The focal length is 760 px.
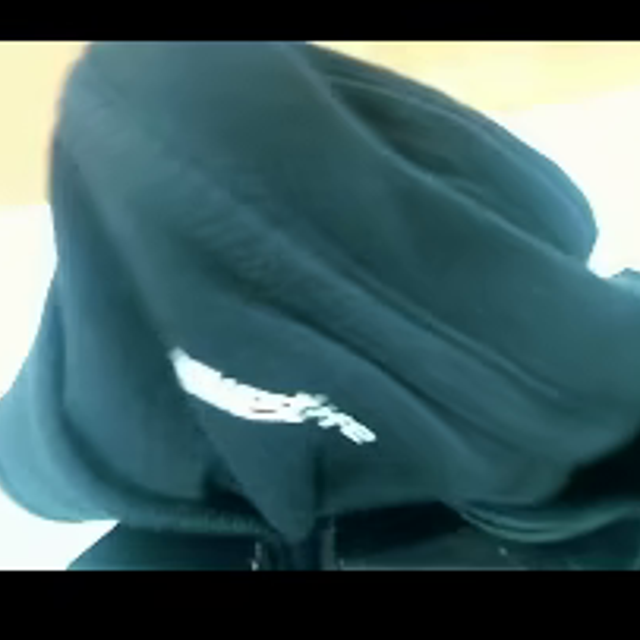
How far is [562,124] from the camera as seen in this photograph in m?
0.956

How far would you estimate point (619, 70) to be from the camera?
0.989m

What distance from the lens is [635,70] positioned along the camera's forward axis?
3.260 feet

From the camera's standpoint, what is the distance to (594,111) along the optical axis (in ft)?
3.213
